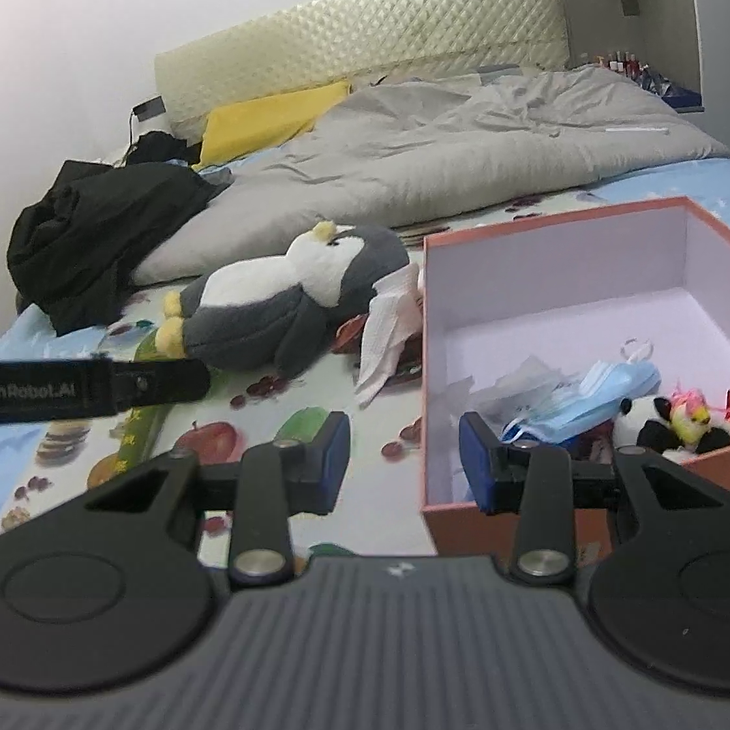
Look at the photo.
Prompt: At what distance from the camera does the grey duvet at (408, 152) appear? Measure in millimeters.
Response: about 906 mm

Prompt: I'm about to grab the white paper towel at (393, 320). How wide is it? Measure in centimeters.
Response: about 4.9 cm

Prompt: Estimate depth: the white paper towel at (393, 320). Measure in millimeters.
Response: about 512 mm

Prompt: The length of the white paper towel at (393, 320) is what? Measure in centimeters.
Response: about 13.9 cm

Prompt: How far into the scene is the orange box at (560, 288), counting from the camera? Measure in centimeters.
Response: about 53.0 cm

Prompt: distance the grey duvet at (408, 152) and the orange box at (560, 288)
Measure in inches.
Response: about 19.6 in

